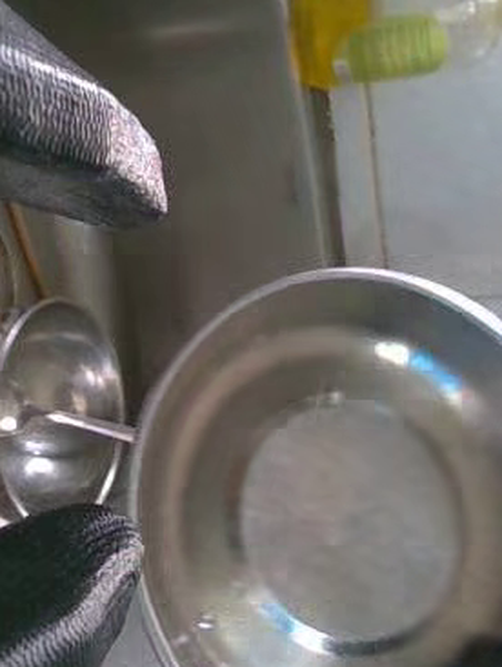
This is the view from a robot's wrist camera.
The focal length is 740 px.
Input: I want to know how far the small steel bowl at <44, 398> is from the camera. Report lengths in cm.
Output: 48.9 cm
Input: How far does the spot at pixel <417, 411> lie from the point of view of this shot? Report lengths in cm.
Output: 32.5 cm
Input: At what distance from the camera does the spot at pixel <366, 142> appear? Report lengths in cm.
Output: 56.0 cm
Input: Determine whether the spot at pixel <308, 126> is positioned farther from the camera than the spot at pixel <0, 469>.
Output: yes
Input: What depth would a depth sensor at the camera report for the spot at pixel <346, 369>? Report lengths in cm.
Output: 31.7 cm
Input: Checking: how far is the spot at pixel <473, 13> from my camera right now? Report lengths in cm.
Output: 45.8 cm
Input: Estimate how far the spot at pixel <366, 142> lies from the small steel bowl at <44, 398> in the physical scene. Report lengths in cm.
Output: 30.2 cm
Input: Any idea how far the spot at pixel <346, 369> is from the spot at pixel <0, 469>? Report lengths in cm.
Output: 22.0 cm
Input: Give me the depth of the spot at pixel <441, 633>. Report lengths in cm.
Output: 29.2 cm
